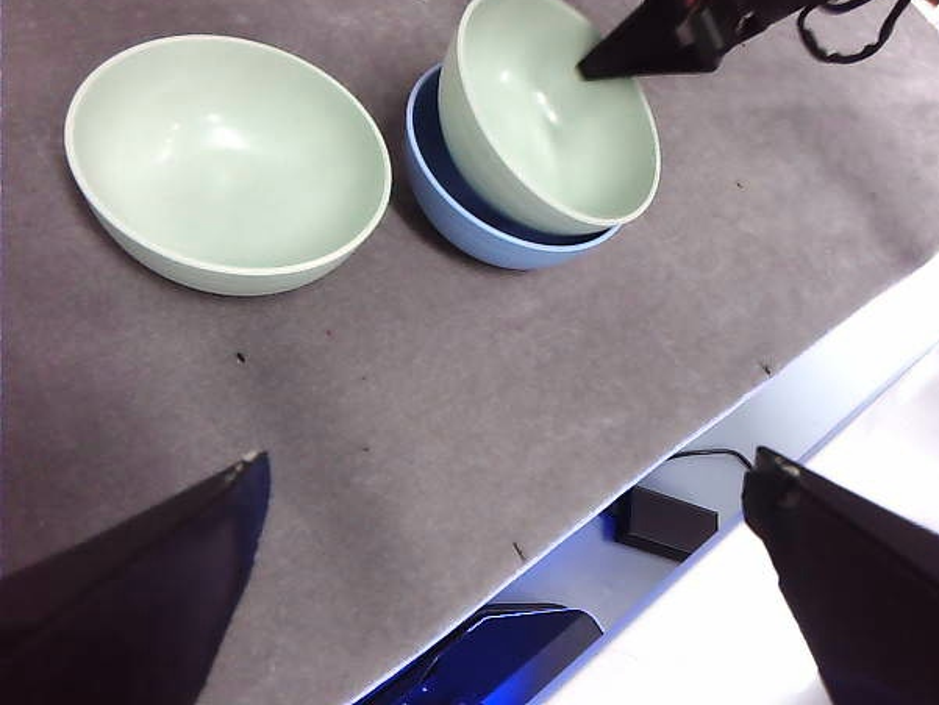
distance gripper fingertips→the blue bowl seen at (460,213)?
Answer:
25.3 cm.
